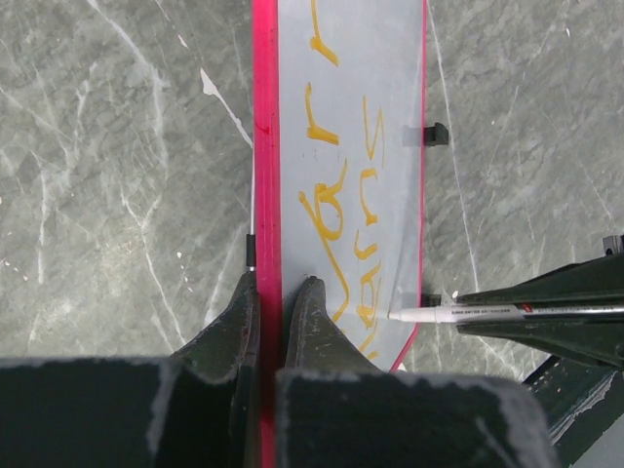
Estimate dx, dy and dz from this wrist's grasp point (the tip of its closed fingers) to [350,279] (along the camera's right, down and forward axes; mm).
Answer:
(27, 2, 41)

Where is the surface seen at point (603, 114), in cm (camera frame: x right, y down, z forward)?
(31.2, -12.8, 45.4)

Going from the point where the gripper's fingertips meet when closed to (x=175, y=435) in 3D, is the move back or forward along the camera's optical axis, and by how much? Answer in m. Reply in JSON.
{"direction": "back", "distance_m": 0.111}

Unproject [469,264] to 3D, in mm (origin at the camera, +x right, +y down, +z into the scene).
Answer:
(156, 30, 419)

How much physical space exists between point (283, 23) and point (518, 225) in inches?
15.11

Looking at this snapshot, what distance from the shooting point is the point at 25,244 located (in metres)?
0.30

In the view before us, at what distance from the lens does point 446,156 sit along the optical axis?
0.40 meters

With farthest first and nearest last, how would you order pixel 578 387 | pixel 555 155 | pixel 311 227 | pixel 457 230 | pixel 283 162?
pixel 578 387
pixel 555 155
pixel 457 230
pixel 311 227
pixel 283 162

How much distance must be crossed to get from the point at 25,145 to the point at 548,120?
18.59 inches

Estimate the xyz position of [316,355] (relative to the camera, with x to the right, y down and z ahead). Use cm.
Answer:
(0.1, 2.4, 8.1)

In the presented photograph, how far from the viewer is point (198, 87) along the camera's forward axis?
33.0 centimetres

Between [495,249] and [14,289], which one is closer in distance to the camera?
[14,289]

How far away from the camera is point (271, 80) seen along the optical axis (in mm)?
117

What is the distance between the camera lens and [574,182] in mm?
450

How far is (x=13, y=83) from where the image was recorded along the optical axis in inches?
11.55

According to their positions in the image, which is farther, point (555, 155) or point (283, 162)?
point (555, 155)

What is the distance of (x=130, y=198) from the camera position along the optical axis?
0.32 meters

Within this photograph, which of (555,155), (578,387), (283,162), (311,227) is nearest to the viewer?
(283,162)

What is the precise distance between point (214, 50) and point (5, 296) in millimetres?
245

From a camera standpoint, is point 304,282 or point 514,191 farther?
point 514,191

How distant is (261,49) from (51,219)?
0.871 feet

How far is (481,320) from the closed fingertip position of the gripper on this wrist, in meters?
0.13

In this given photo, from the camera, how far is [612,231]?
18.56 inches

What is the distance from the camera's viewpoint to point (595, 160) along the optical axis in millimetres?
456

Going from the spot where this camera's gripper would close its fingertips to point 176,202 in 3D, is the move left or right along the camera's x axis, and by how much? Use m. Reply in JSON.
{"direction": "left", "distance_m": 0.098}

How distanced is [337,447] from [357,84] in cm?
18.3

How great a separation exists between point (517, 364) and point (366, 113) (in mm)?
364
